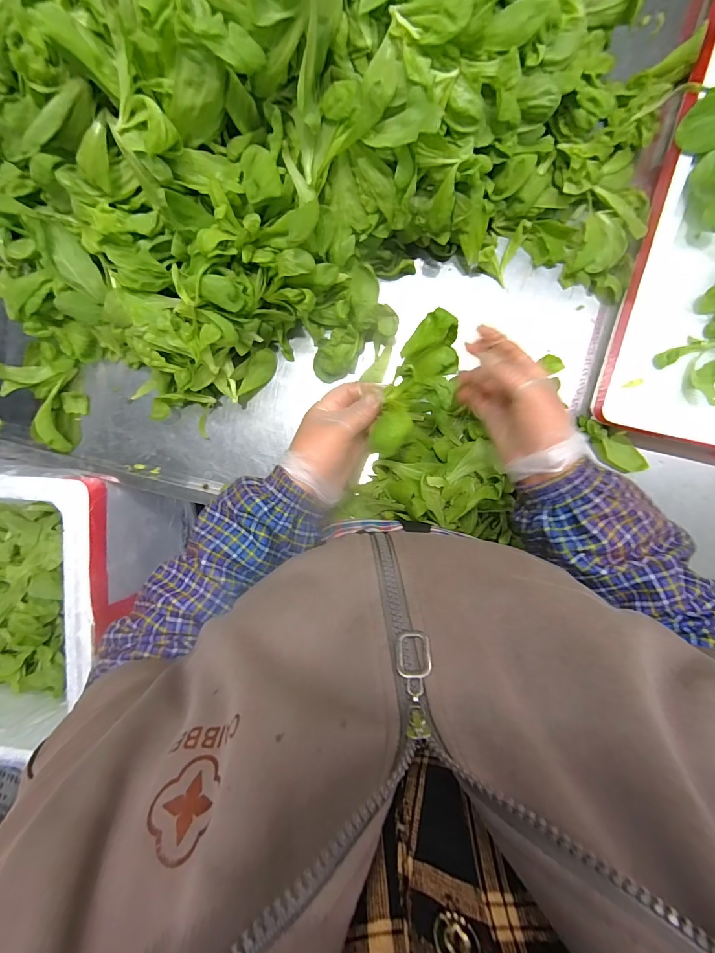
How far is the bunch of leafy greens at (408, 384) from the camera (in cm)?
32.6
